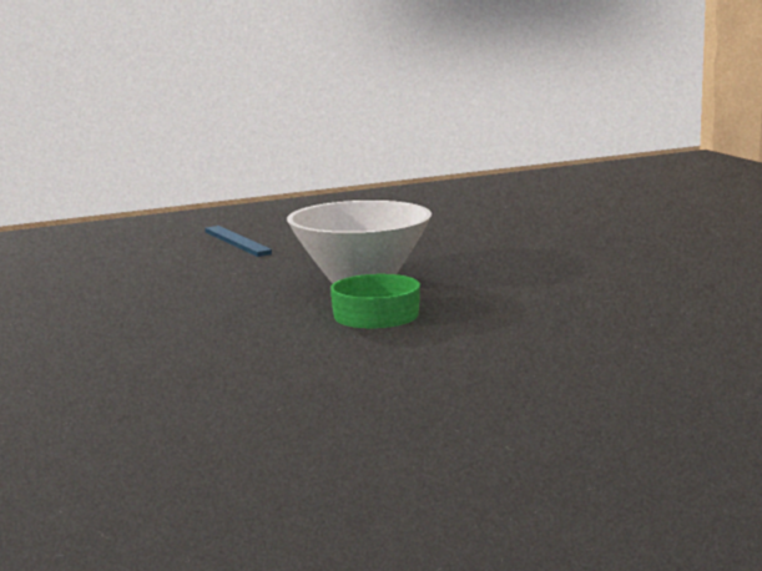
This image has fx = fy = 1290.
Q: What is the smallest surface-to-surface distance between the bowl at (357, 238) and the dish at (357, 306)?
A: 2.4 cm
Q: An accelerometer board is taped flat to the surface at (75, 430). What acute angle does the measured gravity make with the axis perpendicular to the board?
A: 0 degrees
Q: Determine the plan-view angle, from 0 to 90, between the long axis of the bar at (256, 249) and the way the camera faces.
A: 30 degrees
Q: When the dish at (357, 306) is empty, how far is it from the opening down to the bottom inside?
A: 2.1 cm
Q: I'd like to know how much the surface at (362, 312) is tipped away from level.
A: 86 degrees
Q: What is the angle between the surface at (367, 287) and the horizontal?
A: 87 degrees
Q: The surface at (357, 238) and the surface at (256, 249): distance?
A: 18.1 cm
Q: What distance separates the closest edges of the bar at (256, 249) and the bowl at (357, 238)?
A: 8.0 cm
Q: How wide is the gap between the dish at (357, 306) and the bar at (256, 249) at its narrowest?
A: 18.3 cm
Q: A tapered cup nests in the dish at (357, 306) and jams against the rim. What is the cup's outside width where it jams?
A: 6.3 cm
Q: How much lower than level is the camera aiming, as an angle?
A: 16 degrees
